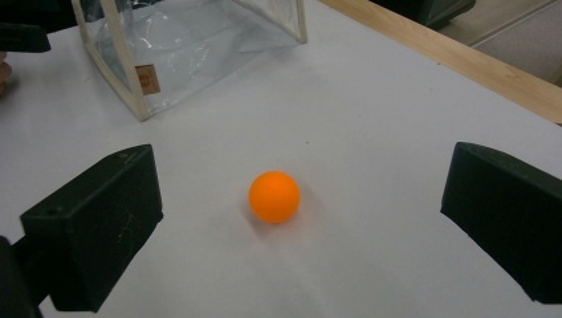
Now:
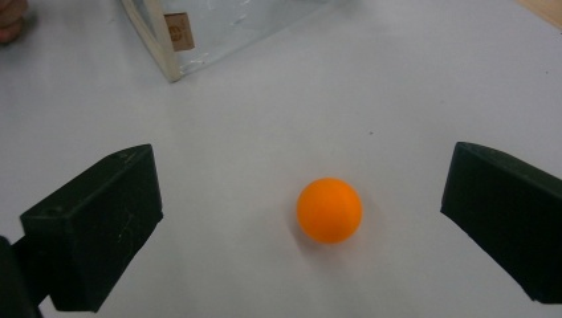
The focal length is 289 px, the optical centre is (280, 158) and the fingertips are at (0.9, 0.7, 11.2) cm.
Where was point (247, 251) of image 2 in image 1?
[211, 240]
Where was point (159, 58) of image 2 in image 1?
[130, 103]
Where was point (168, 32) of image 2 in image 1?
[139, 80]
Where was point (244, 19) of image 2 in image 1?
[201, 69]
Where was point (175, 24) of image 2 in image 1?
[144, 73]
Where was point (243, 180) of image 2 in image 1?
[204, 187]
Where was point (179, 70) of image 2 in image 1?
[148, 111]
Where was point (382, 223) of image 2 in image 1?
[322, 207]
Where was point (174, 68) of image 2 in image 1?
[143, 109]
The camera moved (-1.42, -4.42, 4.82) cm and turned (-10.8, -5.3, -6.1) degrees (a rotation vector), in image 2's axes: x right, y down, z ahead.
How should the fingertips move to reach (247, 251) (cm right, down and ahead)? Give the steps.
In image 1: (211, 240)
Lens distortion: small
Corrected for the turn = (211, 240) rotated by (10.8, 5.3, 6.1) degrees = (235, 177)
Shift in y = 177 − 251 = -74 px
Pixels from centre = 177 − 158 = 19 px
Depth = (focal length × move down − pixels from centre × move ahead) ÷ shift = (289 × (-4.42) − 19 × 4.82) ÷ (-74) = (-1277.38 − 91.58) ÷ (-74) = -1368.96 ÷ (-74) = 18.5 cm
Right of the camera = (x − centre x) × depth ÷ focal length = (247 − 280) × 18.5 ÷ 289 = -2.1 cm
Down from the camera = (y − centre y) × depth ÷ focal length = (251 − 158) × 18.5 ÷ 289 = 6.0 cm
From the fingertips = (right, down, depth) − fingertips = (-2.1, 6.0, 18.5) − (0.9, 0.7, 11.2) = (-3.0, 5.3, 7.3) cm
Would the fingertips close on that exact spot? no
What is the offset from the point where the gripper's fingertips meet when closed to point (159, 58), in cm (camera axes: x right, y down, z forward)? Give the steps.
In image 1: (130, 103)
Lens distortion: small
Corrected for the turn = (130, 103) rotated by (10.8, 5.3, 6.1) degrees = (164, 33)
Shift in y = 33 − 58 = -25 px
Pixels from centre = 33 − 158 = -125 px
Depth = (focal length × move down − pixels from centre × move ahead) ÷ shift = (289 × (-4.42) − (-125) × 4.82) ÷ (-25) = (-1277.38 − (-602.5)) ÷ (-25) = -674.88 ÷ (-25) = 27.0 cm
Right of the camera = (x − centre x) × depth ÷ focal length = (159 − 280) × 27.0 ÷ 289 = -11.3 cm
Down from the camera = (y − centre y) × depth ÷ focal length = (58 − 158) × 27.0 ÷ 289 = -9.3 cm
From the fingertips = (right, down, depth) − fingertips = (-11.3, -9.3, 27.0) − (0.9, 0.7, 11.2) = (-12.2, -10.0, 15.8) cm
Would the fingertips close on that exact spot? no
